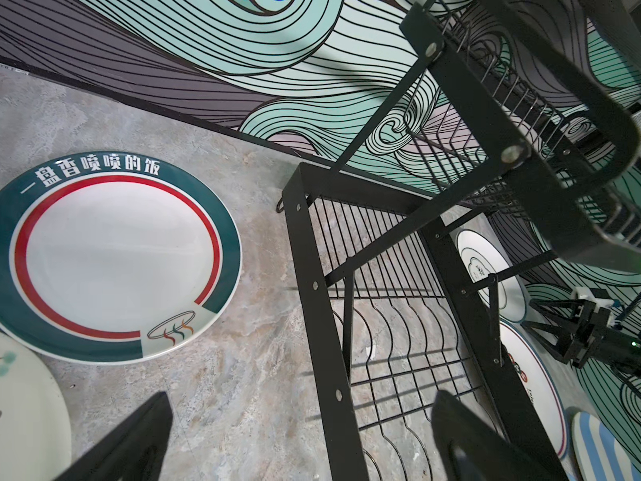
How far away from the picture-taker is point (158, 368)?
214 mm

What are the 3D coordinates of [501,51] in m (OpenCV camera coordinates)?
(0.285, -0.280, 0.454)

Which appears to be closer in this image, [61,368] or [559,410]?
[61,368]

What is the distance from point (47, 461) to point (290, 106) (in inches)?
17.62

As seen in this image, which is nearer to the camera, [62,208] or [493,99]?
[493,99]

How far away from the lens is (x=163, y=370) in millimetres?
215

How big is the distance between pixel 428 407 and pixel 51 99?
54.6 centimetres

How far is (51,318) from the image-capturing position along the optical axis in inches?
7.25

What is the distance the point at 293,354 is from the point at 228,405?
3.07 inches

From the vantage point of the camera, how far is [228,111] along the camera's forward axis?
40.4 centimetres

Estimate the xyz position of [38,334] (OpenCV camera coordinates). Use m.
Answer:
(-0.196, 0.061, 0.172)

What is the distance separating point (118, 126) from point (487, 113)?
36.5 cm

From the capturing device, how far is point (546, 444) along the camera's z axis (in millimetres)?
327

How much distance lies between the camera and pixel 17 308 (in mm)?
173

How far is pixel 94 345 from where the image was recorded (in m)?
0.187

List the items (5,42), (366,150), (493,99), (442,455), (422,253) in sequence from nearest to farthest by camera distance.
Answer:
(442,455), (493,99), (5,42), (422,253), (366,150)

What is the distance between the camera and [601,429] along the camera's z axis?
1.757 feet
